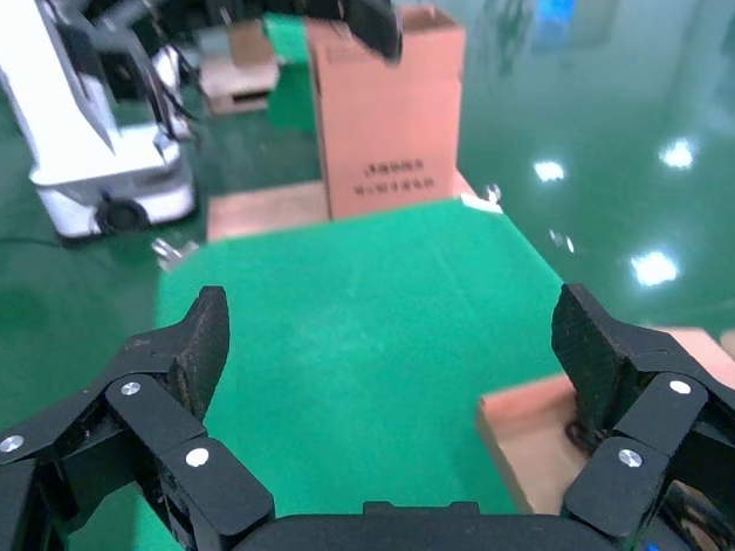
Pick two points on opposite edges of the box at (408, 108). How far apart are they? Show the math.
True size ≈ 40.4 cm
Edges: (316, 119), (460, 102)
Size in the image = √((460 − 316)² + (119 − 102)²) = 145 px
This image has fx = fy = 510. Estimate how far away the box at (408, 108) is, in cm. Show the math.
Depth = focal length × true size / size in the image = 510 × 40.4 / 145 = 142.1 cm
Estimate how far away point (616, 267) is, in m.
1.617
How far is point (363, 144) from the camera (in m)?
1.475
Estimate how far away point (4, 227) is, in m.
2.196
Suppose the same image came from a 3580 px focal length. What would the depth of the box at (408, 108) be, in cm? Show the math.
Depth = focal length × true size / size in the image = 3580 × 40.4 / 145 = 997.5 cm
